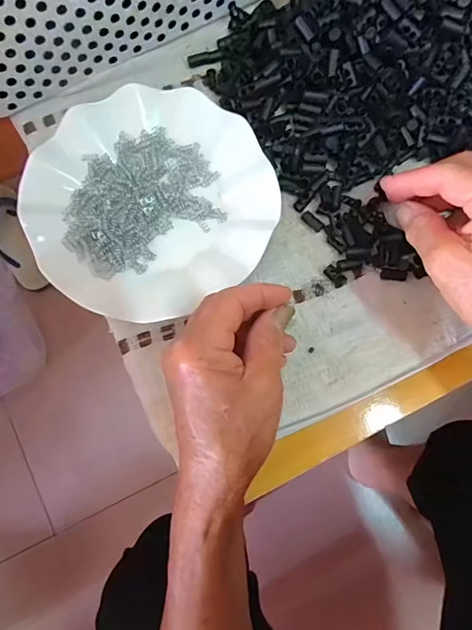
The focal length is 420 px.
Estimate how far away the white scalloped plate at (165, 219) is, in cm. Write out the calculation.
Edges: (17, 204), (282, 204)
Actual span ≈ 20.4 cm
Apparent span = 282 - 17 = 265 px
Distance = focal length · actual span / apparent span = 420 · 20.4 / 265 = 32.3 cm
